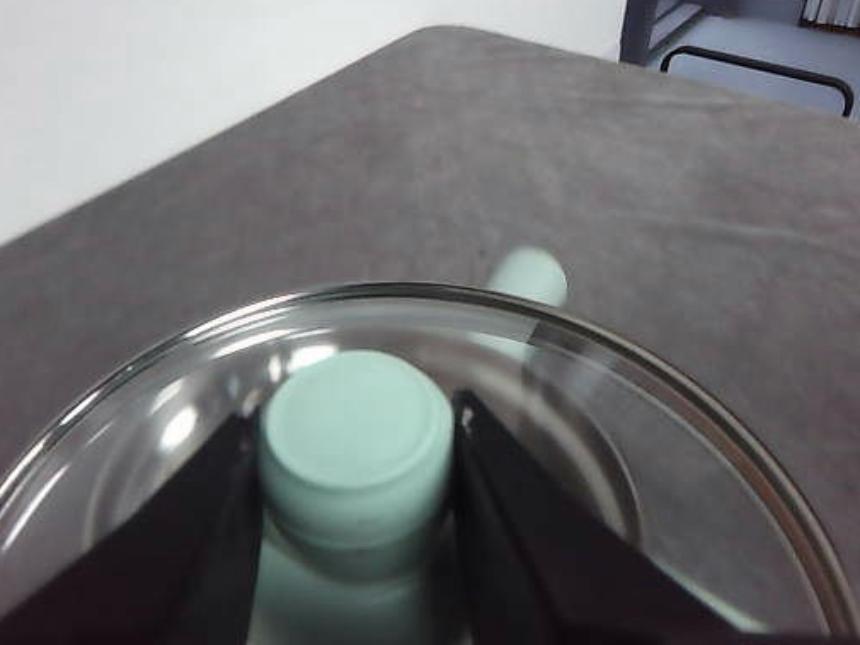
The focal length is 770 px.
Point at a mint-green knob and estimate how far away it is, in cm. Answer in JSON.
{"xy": [356, 431], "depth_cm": 11.6}
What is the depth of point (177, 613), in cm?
8.0
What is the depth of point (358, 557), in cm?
11.3
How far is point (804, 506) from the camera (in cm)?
14.2
